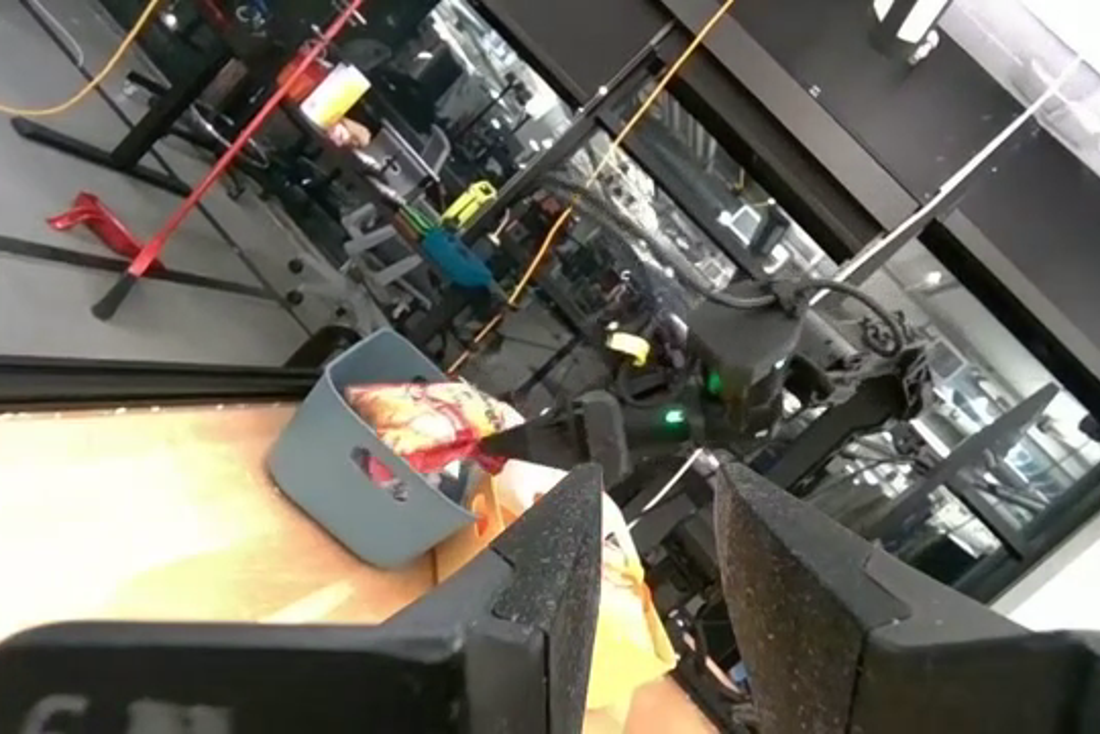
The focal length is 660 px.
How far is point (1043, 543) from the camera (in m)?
3.325
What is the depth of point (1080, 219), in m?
3.167
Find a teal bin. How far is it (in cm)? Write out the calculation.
Location: (388, 518)
Opposite edges: (314, 389), (466, 524)
Size in the image = √((466 - 314)² + (524 - 389)²) = 203 px
Physical size ≈ 13.2 cm
Distance from the camera = focal length × physical size / size in the image = 660 × 13.2 / 203 = 42.9 cm
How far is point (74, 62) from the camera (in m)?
3.024
